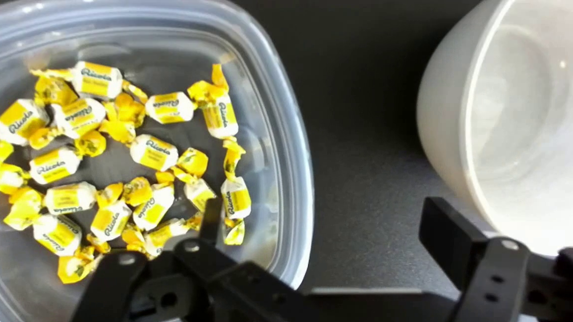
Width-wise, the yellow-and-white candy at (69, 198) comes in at 1.5 centimetres.
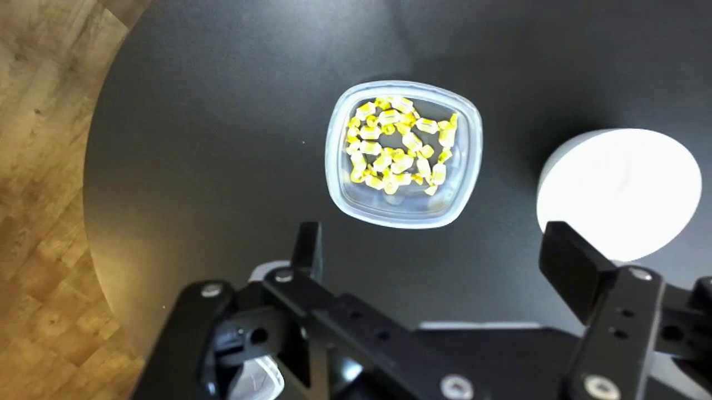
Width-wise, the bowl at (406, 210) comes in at 19.5 centimetres.
